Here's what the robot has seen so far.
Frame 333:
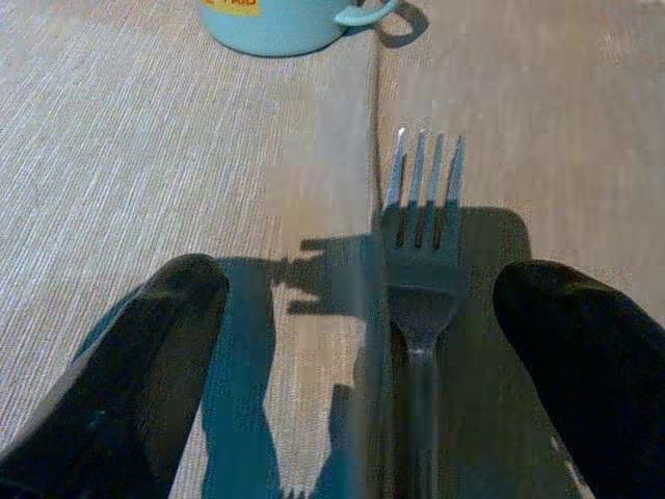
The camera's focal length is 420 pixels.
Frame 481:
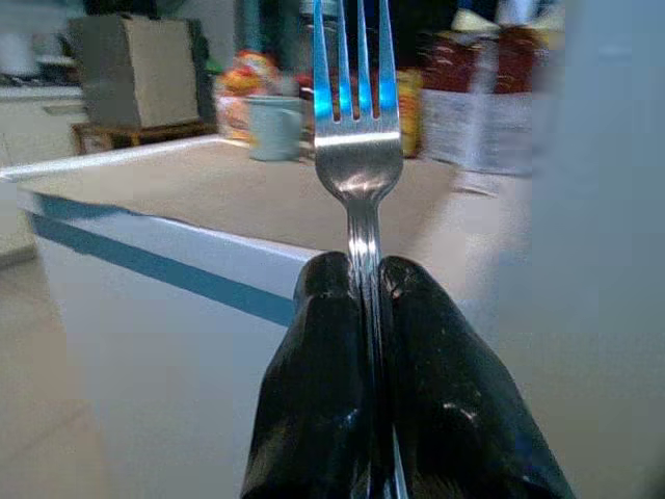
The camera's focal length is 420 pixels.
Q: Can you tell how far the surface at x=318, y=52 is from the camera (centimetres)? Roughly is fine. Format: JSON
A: {"value_cm": 13}
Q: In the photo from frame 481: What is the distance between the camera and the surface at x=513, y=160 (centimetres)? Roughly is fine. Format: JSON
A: {"value_cm": 51}
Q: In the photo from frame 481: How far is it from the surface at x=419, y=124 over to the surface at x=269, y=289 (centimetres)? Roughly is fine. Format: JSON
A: {"value_cm": 38}
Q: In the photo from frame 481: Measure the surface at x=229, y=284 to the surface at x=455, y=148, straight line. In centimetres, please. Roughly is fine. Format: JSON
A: {"value_cm": 36}
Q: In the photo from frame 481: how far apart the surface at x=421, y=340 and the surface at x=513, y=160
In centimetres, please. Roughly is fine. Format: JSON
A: {"value_cm": 51}
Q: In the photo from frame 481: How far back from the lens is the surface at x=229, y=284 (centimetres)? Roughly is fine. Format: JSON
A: {"value_cm": 34}
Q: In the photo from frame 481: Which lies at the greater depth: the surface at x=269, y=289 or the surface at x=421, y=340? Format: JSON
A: {"value": "surface at x=269, y=289"}
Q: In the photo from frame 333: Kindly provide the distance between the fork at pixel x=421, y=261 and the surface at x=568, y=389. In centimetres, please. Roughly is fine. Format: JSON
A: {"value_cm": 6}
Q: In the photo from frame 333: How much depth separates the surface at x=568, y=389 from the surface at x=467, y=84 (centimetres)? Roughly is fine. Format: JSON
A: {"value_cm": 9}
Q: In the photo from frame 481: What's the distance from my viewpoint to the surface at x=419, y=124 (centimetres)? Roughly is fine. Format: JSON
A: {"value_cm": 58}
